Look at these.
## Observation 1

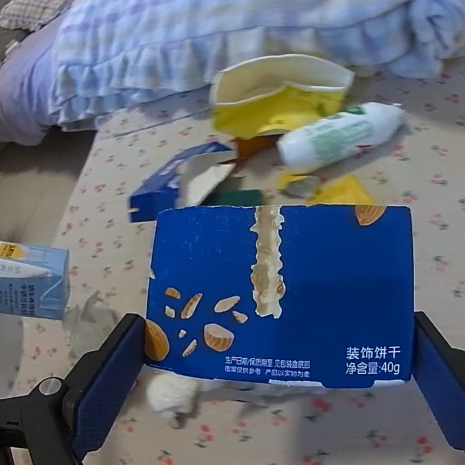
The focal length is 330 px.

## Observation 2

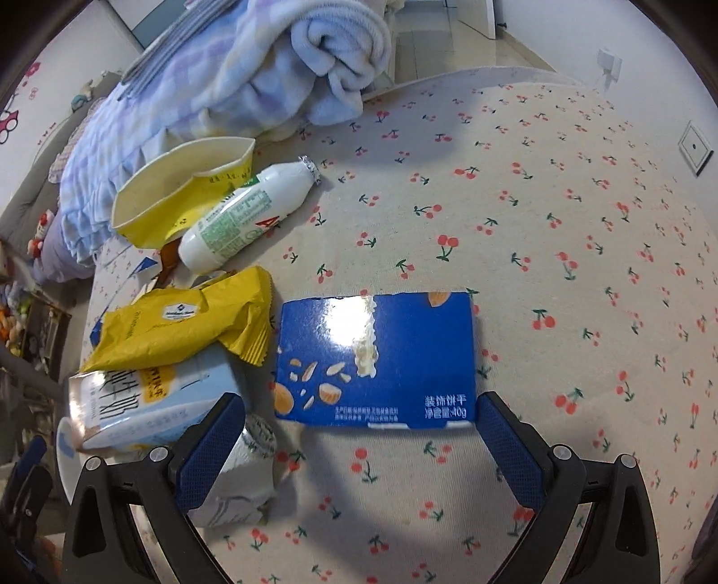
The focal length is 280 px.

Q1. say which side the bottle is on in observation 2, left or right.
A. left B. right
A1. A

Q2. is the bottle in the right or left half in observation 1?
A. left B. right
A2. B

